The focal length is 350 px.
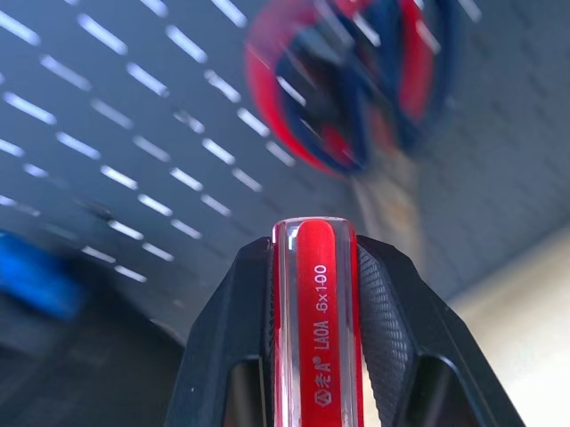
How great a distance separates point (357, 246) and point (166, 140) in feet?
0.39

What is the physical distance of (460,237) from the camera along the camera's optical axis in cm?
25.7

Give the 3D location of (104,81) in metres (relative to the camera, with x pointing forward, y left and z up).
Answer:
(0.150, 0.078, 0.058)

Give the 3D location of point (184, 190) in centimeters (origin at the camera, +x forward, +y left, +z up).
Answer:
(18.8, 5.3, 1.3)

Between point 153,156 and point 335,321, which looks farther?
point 153,156

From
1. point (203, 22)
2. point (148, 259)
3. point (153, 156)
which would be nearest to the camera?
point (203, 22)

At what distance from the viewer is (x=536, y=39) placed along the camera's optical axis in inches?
6.92

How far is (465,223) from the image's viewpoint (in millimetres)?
249

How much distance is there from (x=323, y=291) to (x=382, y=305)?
0.02m

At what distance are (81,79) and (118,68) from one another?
0.64 inches

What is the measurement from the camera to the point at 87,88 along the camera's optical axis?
0.15m

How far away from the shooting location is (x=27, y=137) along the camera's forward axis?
0.518 ft

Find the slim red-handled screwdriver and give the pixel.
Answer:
[313,342]

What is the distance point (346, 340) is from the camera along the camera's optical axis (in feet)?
0.27

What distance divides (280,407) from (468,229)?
8.68 inches

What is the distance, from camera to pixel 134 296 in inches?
8.83

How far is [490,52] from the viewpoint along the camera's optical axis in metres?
0.17

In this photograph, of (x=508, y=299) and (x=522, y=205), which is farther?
(x=508, y=299)
